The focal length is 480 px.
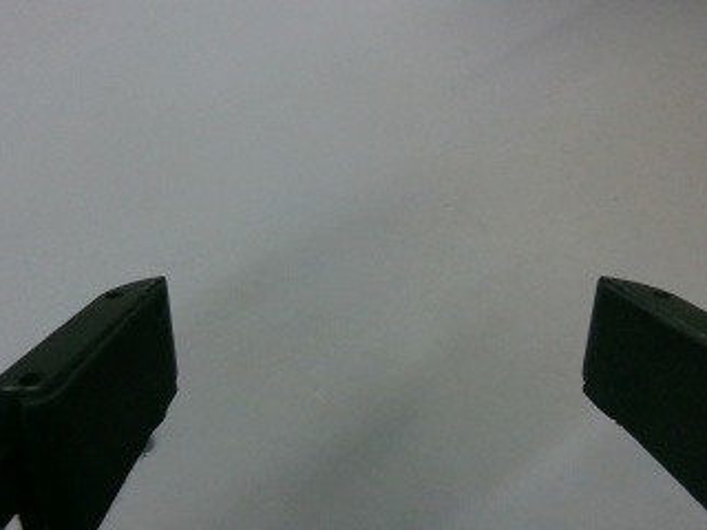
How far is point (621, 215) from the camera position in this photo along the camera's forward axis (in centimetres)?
18.5

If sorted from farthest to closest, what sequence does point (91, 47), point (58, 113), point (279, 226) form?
point (91, 47) > point (58, 113) > point (279, 226)

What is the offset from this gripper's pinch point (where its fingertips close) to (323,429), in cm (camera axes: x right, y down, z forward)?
(-1.7, 4.5, 3.9)

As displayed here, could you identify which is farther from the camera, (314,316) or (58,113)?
(58,113)

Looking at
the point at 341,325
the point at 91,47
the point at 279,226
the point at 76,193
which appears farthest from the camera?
the point at 91,47

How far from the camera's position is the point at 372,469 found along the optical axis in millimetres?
145

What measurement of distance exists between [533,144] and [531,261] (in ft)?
0.196

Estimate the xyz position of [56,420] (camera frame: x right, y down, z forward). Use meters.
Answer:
(-0.038, 0.020, 0.060)

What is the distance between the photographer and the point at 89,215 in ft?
0.686

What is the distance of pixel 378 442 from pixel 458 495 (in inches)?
1.08

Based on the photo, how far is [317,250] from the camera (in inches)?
7.42

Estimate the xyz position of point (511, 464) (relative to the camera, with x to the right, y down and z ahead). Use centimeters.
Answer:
(4.7, 5.9, 14.3)

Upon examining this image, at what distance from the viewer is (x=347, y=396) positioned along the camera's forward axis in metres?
0.158

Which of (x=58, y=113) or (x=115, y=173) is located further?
(x=58, y=113)

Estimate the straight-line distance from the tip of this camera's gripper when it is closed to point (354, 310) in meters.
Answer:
0.061

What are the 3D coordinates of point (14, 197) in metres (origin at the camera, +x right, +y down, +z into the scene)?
(-0.158, -0.031, 0.218)

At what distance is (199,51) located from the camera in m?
0.265

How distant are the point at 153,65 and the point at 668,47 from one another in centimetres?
26.4

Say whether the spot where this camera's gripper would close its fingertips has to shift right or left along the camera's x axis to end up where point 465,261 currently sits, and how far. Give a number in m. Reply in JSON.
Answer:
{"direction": "right", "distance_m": 0.035}

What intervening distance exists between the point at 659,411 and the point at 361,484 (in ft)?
0.300

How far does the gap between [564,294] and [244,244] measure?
0.122 metres

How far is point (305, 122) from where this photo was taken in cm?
22.8

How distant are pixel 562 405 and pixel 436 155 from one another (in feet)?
0.369

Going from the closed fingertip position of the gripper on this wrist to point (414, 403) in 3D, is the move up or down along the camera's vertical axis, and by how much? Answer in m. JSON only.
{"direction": "down", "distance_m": 0.037}

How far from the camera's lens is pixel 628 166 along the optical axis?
19.7 cm

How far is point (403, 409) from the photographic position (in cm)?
15.4
